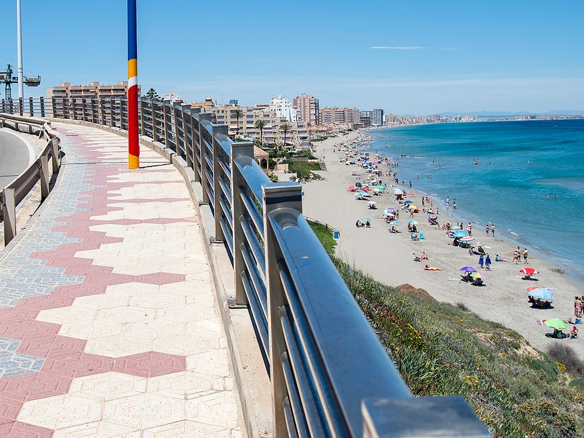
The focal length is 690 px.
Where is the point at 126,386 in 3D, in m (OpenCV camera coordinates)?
(-1.00, 1.00, 4.11)

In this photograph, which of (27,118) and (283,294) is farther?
(27,118)

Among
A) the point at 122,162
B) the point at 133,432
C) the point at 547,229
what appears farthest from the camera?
the point at 547,229

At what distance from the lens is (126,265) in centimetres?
679

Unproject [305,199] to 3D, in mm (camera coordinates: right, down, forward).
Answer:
(1215, -2084, 73349)

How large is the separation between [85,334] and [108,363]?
57cm

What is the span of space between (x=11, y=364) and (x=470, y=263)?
36811 mm

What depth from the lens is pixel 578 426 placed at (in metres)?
13.2

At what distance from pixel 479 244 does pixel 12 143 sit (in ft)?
99.6

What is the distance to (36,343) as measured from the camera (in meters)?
4.68

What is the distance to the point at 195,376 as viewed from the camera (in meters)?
4.29

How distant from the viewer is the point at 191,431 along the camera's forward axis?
3.64 metres

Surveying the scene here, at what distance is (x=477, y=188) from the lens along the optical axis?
7938 centimetres

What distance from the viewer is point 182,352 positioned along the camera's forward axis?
467 centimetres

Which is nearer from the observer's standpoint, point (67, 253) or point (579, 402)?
point (67, 253)

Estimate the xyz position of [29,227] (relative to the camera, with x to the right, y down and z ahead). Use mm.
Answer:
(-3370, 111, 8528)

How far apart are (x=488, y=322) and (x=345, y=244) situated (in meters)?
20.7

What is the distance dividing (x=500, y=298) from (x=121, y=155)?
2006 centimetres

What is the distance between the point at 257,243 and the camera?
384 cm

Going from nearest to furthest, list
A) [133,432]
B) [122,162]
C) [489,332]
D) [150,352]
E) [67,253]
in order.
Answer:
[133,432], [150,352], [67,253], [122,162], [489,332]

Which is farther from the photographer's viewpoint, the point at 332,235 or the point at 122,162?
the point at 332,235

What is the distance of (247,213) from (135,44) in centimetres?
989

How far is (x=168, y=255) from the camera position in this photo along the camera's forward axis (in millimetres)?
7270
